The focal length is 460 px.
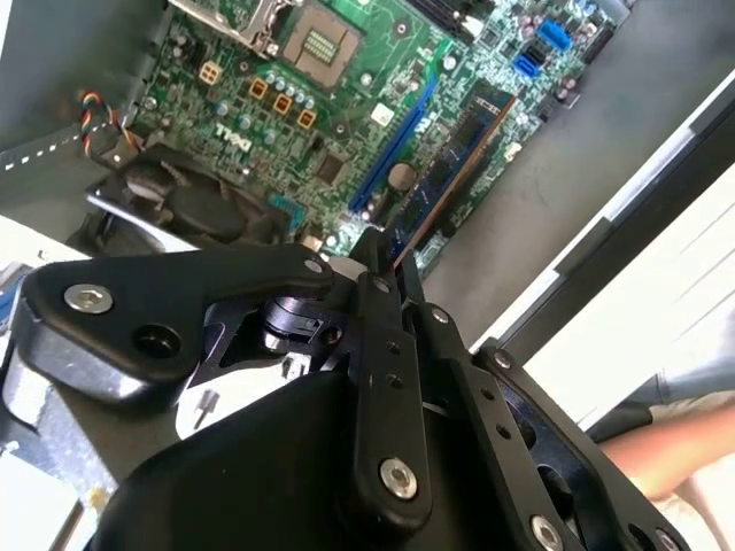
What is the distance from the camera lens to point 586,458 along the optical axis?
90 mm

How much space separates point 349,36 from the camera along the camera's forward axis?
29.2 cm

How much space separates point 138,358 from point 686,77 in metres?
0.276

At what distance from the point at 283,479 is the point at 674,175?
0.198 meters

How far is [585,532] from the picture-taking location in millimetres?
82

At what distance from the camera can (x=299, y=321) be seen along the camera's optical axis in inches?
4.12

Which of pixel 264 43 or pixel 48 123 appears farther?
pixel 264 43

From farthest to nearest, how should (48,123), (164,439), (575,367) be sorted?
(575,367)
(48,123)
(164,439)

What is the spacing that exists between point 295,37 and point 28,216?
189 mm

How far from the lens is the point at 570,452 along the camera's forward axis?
0.092m

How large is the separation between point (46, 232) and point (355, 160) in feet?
0.669

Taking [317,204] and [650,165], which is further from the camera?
[317,204]

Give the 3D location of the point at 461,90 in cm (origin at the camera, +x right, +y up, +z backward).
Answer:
(6.6, 12.8, -31.3)

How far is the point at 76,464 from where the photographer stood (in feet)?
0.215

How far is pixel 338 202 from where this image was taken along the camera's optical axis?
13.84 inches

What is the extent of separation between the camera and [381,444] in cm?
6.6

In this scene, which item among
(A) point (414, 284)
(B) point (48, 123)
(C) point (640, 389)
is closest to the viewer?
(A) point (414, 284)

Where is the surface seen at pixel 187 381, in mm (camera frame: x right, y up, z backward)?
(-27, -16, -69)

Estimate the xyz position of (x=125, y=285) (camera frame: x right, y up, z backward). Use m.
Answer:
(-0.041, -0.002, -0.076)

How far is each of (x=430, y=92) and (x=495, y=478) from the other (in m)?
0.291

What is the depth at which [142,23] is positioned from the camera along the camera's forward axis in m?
0.270

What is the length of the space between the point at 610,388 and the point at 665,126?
0.349m

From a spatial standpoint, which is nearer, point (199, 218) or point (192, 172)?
point (199, 218)
